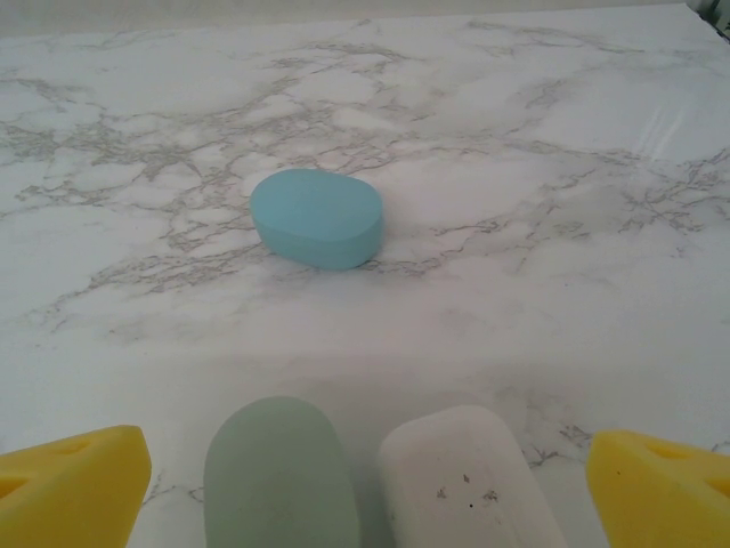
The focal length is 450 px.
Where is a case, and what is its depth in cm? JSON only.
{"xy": [317, 217], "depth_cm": 18.9}
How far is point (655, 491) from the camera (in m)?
0.073
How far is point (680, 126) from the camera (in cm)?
25.7
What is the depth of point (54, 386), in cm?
17.2
